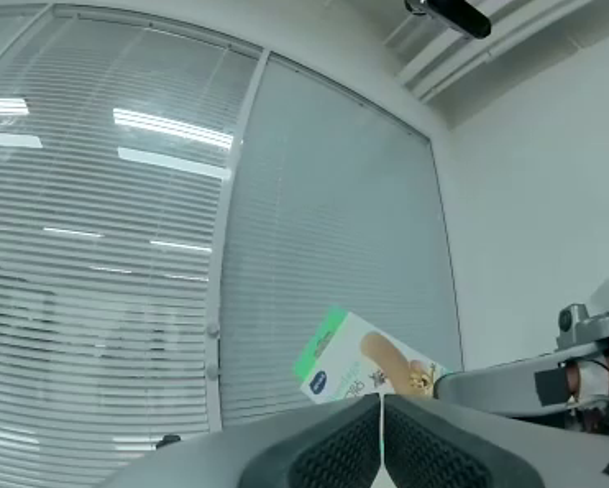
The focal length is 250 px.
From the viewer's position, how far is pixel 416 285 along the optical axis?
3.294ft

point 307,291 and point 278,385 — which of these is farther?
point 307,291

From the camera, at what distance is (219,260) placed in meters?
0.704

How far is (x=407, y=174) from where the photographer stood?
1.239 metres

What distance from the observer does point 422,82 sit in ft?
5.028

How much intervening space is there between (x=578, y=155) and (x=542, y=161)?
201 millimetres

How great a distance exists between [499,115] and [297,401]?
6.356ft

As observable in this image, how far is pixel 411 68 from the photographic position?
1.514 m

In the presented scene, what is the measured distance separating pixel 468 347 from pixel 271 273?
3.454ft

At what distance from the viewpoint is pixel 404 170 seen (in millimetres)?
1240

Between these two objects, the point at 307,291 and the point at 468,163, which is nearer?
the point at 307,291

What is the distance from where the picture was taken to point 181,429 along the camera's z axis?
0.526 meters

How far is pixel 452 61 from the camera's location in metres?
1.303

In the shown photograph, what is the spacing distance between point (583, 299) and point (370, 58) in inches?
76.59

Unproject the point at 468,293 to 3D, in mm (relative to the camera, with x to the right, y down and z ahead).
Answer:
(875, 254, 1115)

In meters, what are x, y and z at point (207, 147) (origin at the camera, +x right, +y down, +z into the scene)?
(-0.324, -0.316, 0.824)

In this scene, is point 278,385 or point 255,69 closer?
point 278,385
